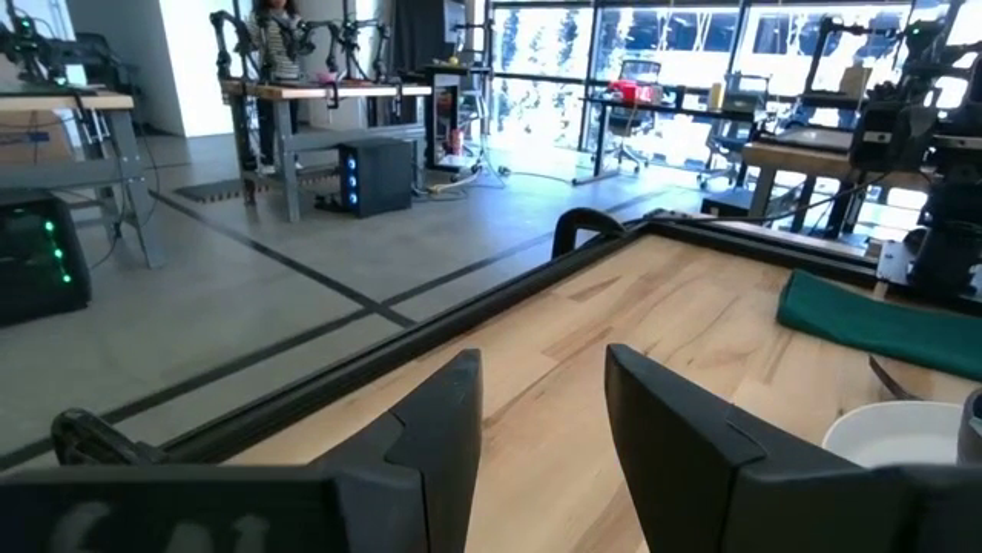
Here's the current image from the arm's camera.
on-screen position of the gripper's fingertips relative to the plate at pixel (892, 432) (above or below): above
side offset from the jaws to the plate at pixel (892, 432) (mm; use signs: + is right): +274
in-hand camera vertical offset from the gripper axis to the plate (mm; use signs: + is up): -167
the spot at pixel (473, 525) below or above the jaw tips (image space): below
